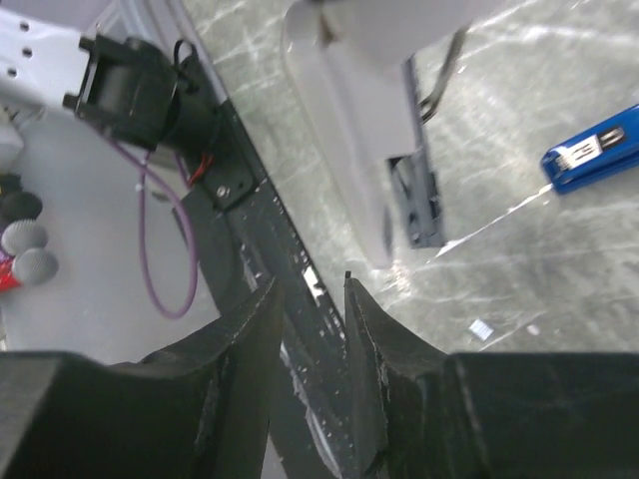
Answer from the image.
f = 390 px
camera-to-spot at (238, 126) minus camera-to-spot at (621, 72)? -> In this image, the spot at (238, 126) is behind the spot at (621, 72) by roughly 14.7 centimeters.
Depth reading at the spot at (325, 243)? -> The camera is separated from the spot at (325, 243) by 37.3 centimeters.
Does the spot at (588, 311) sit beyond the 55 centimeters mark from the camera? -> Nope
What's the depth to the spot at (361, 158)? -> The distance between the lens and the spot at (361, 158) is 11.3 centimeters.
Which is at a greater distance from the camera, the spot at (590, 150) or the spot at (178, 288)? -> Given the spot at (590, 150) and the spot at (178, 288), the farther one from the lens is the spot at (178, 288).
